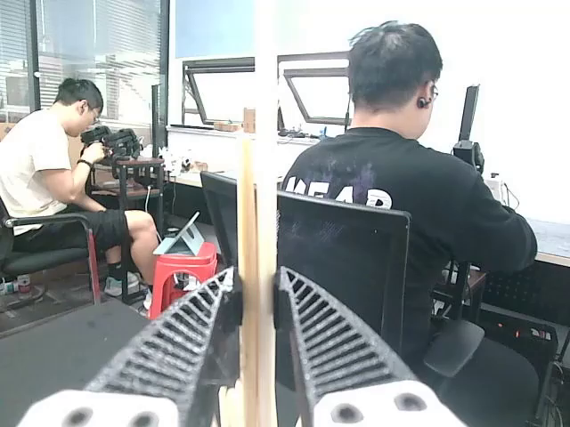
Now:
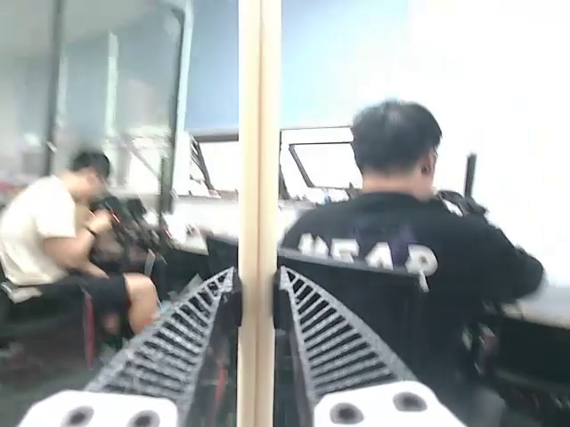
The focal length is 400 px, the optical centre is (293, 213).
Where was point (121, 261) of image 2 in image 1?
[118, 193]
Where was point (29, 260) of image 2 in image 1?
[26, 192]
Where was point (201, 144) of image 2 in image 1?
[194, 72]
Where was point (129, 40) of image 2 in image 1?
out of view
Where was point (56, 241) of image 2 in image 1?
[51, 173]
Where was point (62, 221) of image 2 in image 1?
[57, 155]
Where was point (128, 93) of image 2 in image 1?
[114, 14]
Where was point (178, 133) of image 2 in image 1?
[170, 60]
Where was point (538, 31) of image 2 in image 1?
out of view
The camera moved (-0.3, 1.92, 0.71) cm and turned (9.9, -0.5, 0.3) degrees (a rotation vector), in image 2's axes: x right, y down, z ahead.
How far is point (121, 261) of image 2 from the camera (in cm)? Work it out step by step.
Same point in image 1: (118, 193)
Lens distortion: small
With the camera's turn undone = (118, 193) rotated by (-9.9, 0.5, -0.3) degrees = (121, 263)
Parallax in y = 263 − 261 = 2 px, too small to triangulate
Estimated depth ≈ 203.7 cm
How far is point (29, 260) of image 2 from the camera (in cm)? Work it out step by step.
Same point in image 1: (26, 192)
Lens distortion: small
With the camera's turn undone = (26, 192) rotated by (-9.9, 0.5, -0.3) degrees = (29, 263)
Parallax in y = 263 − 260 = 3 px, too small to triangulate
Estimated depth ≈ 156.7 cm
